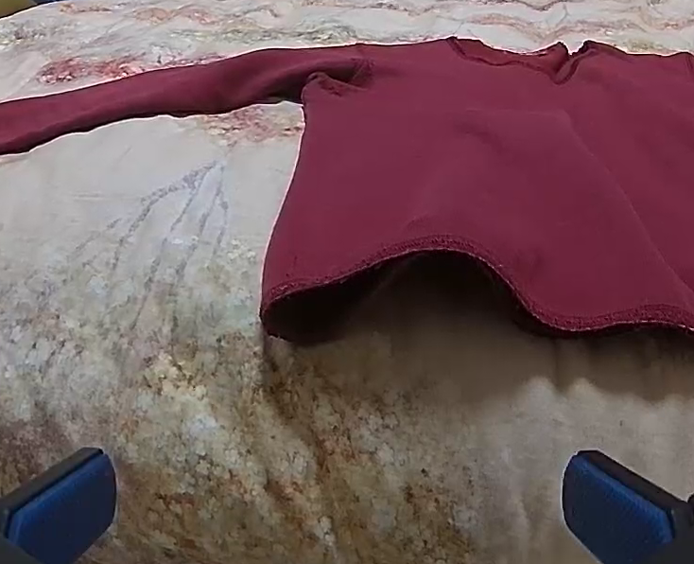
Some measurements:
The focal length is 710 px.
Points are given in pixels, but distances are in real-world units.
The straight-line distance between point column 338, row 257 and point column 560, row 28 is 29.4 inches.
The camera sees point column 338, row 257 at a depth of 11.5 inches.
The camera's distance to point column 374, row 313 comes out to 11.5 inches.
